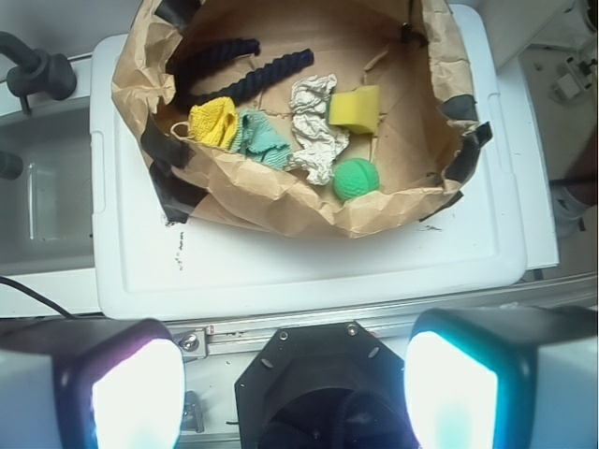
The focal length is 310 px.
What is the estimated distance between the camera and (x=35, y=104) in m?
0.330

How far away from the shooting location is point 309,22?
0.958ft

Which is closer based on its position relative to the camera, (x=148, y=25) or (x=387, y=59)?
(x=148, y=25)

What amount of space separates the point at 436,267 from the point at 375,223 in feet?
0.425

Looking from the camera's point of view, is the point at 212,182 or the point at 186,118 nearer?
the point at 212,182

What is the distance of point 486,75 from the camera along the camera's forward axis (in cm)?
28.9

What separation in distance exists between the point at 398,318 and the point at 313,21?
0.295 metres

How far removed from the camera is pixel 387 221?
19.0 centimetres

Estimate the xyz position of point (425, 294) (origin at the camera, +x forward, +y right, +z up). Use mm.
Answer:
(280, 129, -60)

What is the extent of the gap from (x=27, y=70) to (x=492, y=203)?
48.5 centimetres

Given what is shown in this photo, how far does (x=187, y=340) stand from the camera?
11.11 inches

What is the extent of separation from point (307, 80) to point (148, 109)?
0.477 feet

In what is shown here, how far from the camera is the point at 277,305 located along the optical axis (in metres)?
0.281

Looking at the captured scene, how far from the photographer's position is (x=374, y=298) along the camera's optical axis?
0.917ft

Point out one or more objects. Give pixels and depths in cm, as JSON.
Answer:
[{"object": "green ball", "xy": [356, 179], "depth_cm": 25.4}, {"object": "sponge", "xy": [356, 107], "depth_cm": 25.9}]

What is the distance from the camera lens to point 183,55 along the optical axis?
28.5 centimetres

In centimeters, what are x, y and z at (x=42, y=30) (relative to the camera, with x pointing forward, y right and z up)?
(29.1, -25.6, 21.1)
